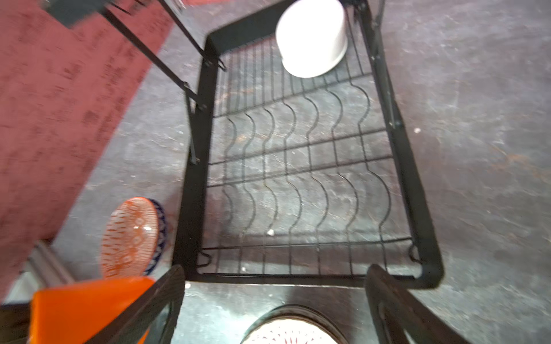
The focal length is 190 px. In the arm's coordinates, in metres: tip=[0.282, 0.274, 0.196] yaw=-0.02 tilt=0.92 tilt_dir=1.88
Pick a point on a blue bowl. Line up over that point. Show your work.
Blue bowl: at (161, 226)
Going straight down, the gripper lands at: (325, 261)
Error right in the picture ~ -0.214 m
Error up in the picture ~ 0.043 m
Picture right, in the arm's axes = (cos(yaw), sin(yaw)) = (cos(-0.02), sin(-0.02)) = (1.000, -0.020)
Picture up, in the arm's axes = (-sin(yaw), cos(yaw)) = (0.020, 1.000)
Move = error right * picture right + error up * picture up = -0.214 * (1.000, -0.020) + 0.043 * (0.020, 1.000) = (-0.213, 0.047) m
Goal = tip + move = (0.282, 0.274) + (-0.213, 0.047) = (0.069, 0.321) m
Length of the move = sqrt((-0.213)**2 + 0.047**2) = 0.218 m
Lined up before the move (within 0.02 m)? 0.218 >= 0.02, so no
